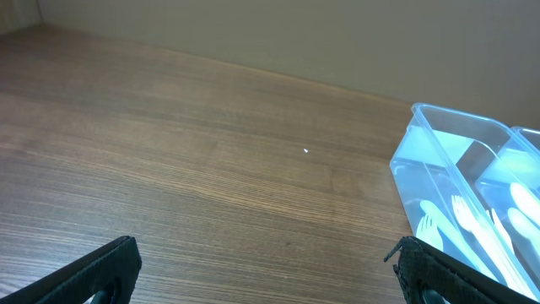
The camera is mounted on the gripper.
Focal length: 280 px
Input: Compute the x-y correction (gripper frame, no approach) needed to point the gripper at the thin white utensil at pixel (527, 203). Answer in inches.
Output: It's 11.9 in right and 4.7 in down in the gripper's frame.
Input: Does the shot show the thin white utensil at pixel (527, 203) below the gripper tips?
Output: No.
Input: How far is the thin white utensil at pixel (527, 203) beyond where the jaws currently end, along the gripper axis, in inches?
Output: Estimated 7.4 in.
